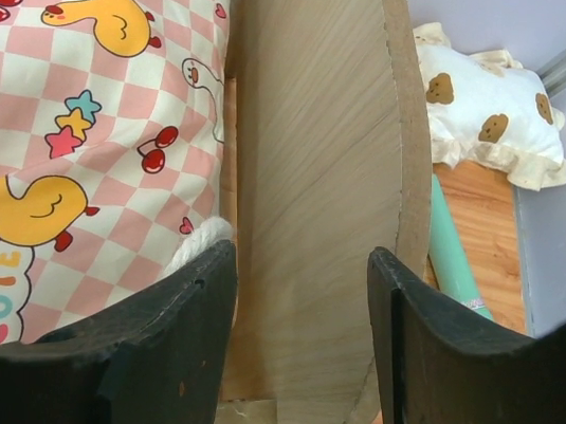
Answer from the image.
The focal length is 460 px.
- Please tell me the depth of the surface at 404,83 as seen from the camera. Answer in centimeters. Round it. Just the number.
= 16
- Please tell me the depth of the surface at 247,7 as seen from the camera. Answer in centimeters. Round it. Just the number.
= 37
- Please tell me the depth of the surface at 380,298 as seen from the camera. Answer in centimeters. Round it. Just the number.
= 11
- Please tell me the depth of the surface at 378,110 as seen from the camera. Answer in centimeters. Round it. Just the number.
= 17
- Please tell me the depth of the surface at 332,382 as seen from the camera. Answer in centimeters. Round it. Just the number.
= 19
